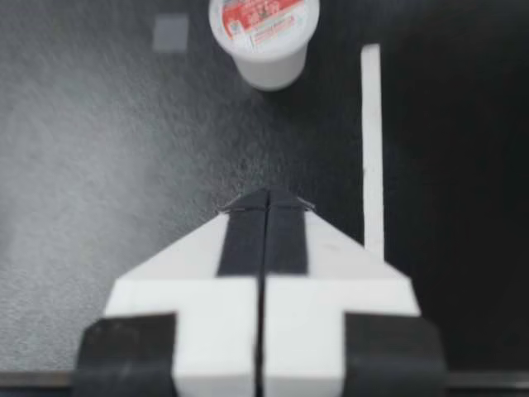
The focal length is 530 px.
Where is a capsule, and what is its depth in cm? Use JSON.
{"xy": [264, 32], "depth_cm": 23.7}
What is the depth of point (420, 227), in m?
0.246
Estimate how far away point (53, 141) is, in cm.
27.5
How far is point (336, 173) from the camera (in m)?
0.257
